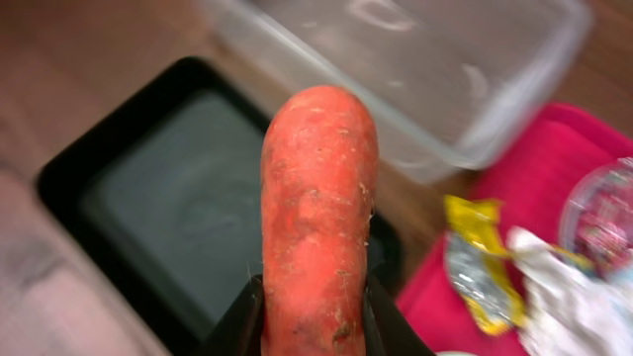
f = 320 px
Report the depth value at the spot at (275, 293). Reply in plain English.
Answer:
83mm from the camera.
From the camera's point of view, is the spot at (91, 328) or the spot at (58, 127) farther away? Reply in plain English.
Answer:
The spot at (58, 127) is the farther one.
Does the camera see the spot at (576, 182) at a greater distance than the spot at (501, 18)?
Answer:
No
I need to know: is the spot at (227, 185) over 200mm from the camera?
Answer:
Yes
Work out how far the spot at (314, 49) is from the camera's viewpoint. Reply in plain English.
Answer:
That's 353mm.
